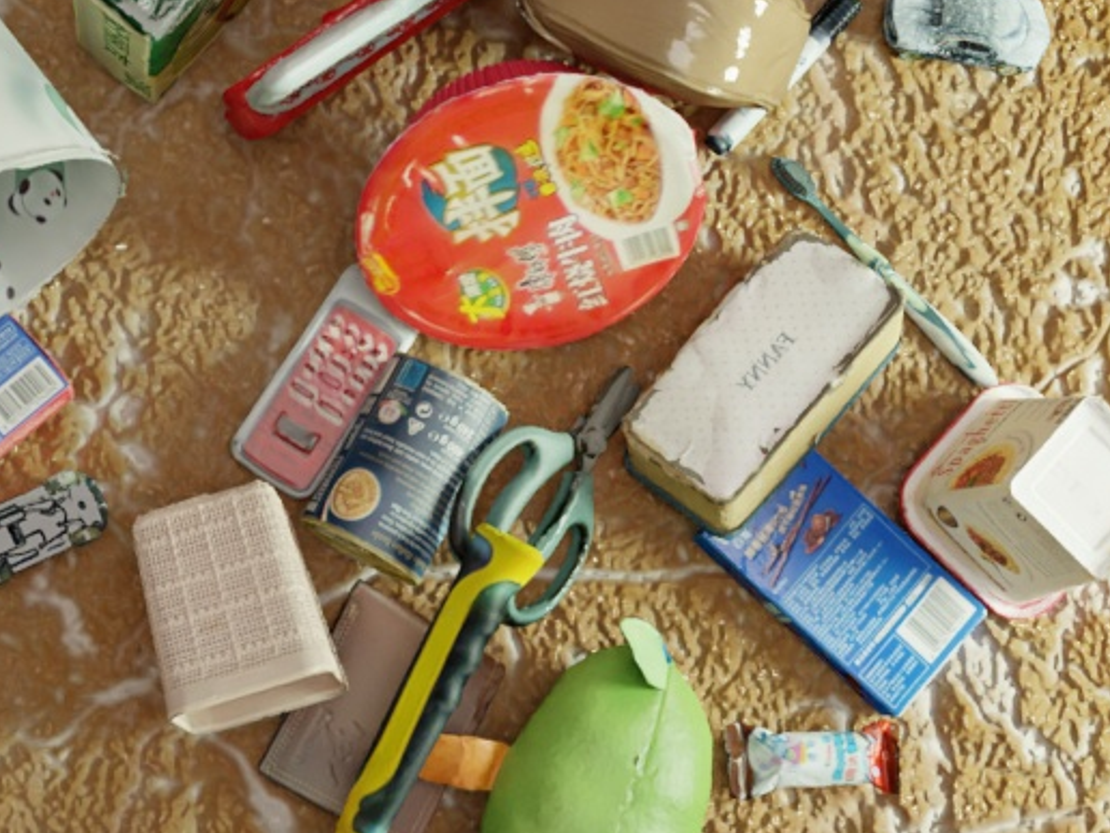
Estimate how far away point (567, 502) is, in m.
1.097
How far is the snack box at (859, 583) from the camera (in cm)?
114.8
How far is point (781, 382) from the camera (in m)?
1.093
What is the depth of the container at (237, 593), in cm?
105.6
